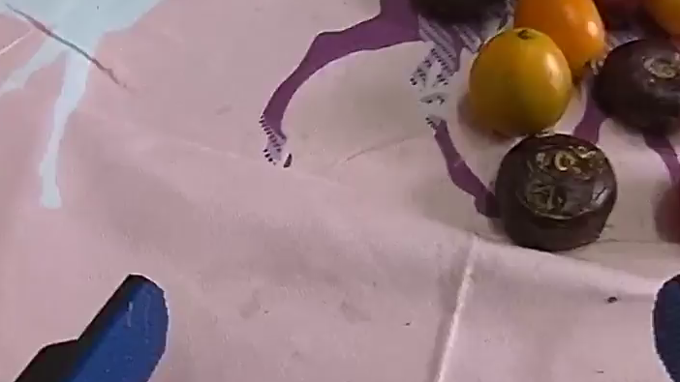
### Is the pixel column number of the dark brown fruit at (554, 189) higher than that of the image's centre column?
yes

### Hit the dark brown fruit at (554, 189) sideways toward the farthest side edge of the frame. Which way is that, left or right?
left

